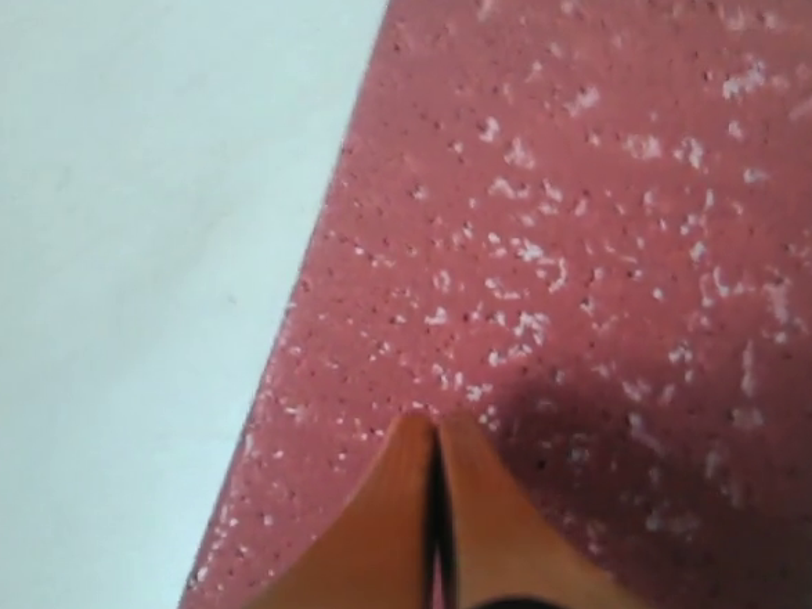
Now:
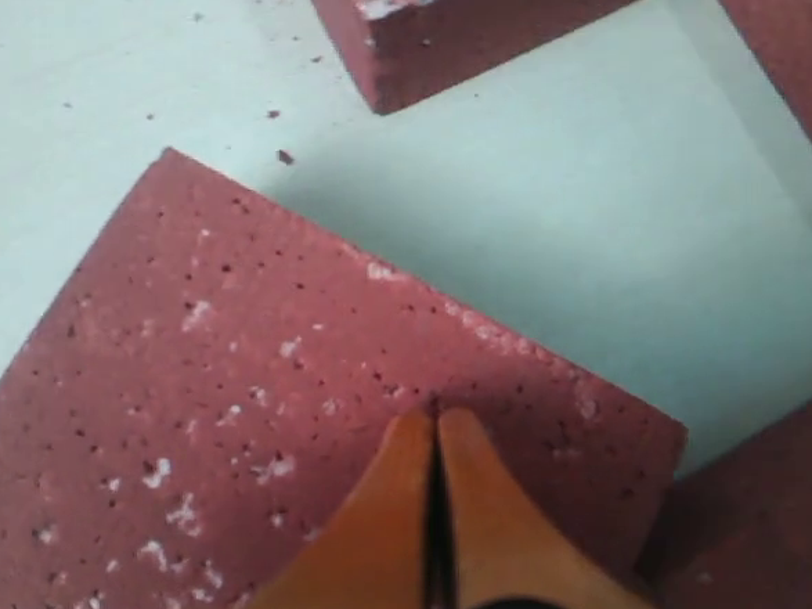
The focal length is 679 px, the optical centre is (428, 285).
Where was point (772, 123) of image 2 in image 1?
out of view
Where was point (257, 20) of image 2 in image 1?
out of view
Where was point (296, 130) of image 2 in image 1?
out of view
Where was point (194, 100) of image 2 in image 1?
out of view
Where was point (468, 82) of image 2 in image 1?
out of view
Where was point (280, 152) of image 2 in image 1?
out of view
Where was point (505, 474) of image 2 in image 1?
on the gripper
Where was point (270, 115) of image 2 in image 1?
out of view
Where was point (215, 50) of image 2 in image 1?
out of view
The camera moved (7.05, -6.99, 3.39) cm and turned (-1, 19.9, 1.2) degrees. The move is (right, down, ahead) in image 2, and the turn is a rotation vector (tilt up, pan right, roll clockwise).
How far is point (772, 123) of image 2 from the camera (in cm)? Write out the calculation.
Same point in image 1: out of view, so can't triangulate
Depth ≈ 19.7 cm
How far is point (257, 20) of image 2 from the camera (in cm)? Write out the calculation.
Same point in image 1: out of view, so can't triangulate
Depth ≈ 19.3 cm
